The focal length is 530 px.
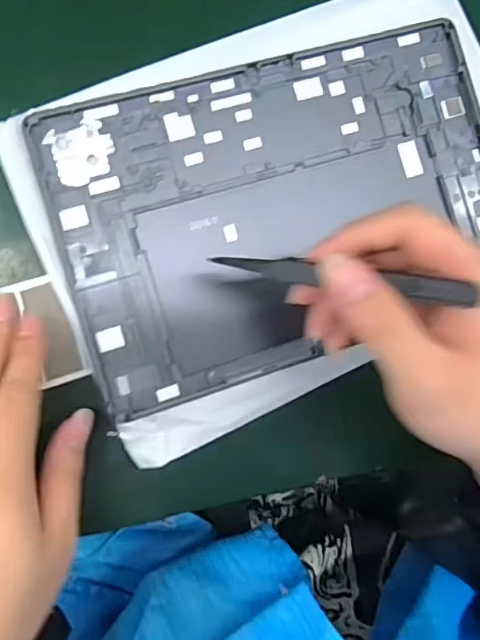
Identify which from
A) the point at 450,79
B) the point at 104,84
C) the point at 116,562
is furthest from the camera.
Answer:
the point at 116,562

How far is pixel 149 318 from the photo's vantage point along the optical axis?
287 mm

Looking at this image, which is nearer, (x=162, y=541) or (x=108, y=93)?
(x=108, y=93)

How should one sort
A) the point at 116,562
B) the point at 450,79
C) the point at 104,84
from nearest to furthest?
the point at 104,84 → the point at 450,79 → the point at 116,562

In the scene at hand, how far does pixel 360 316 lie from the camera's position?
0.21 metres

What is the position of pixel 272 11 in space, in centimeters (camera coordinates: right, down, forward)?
(1.8, -17.6, 29.0)

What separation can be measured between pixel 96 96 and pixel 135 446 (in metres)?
0.19

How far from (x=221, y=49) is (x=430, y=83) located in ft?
0.42

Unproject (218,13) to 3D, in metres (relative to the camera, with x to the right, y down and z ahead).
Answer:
(-0.012, -0.174, 0.288)

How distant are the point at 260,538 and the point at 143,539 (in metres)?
0.11

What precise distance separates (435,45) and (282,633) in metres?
0.31

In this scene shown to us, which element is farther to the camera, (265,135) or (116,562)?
(116,562)

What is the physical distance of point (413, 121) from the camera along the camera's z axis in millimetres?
309

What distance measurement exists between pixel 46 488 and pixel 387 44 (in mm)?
303

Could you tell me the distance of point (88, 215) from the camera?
0.28 m

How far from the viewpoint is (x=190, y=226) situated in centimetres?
28.8

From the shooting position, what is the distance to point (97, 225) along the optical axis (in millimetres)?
279

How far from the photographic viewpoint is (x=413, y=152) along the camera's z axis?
31.0 cm

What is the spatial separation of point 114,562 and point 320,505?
148mm

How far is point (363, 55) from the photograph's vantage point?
0.30 m

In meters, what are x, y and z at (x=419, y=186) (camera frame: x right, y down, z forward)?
(0.107, -0.080, 0.313)

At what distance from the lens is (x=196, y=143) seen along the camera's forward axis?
0.29 m

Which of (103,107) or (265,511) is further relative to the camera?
(265,511)
